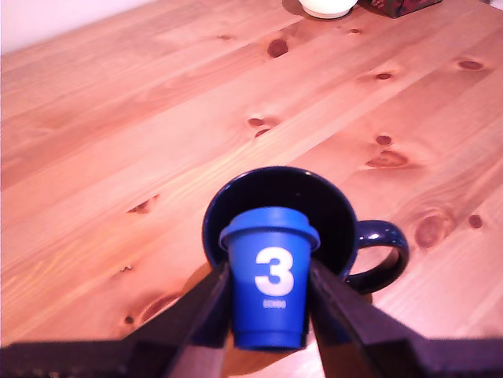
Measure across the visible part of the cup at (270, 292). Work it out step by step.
Physical span ≈ 4.2 cm
Opposite edges: (268, 207), (272, 348)
Apparent span = √((272 - 268)² + (348 - 207)²) = 141 px
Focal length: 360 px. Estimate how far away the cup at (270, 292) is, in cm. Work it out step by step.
Depth = focal length × physical span / apparent span = 360 × 4.2 / 141 = 10.7 cm
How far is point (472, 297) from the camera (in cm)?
25.6
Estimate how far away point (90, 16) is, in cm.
52.3
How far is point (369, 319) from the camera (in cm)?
8.6
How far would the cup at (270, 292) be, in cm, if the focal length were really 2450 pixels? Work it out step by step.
Depth = focal length × physical span / apparent span = 2450 × 4.2 / 141 = 73.0 cm
